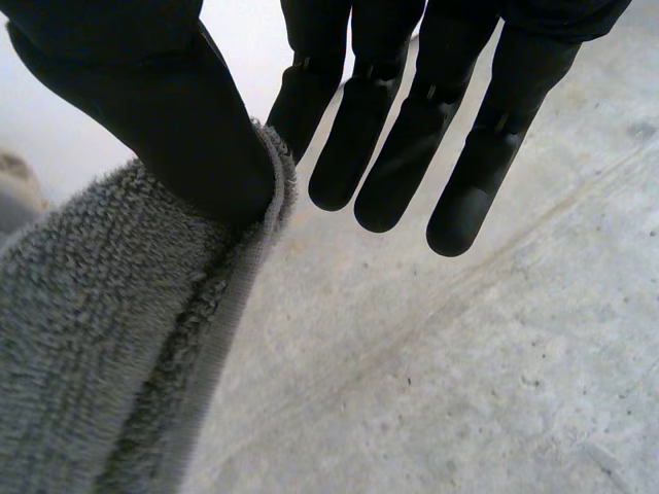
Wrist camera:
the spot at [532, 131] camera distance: 31.7 in.
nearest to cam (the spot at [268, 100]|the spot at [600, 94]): The spot at [600, 94].
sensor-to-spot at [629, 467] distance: 20.5 in.
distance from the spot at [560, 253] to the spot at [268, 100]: 27.6 in.
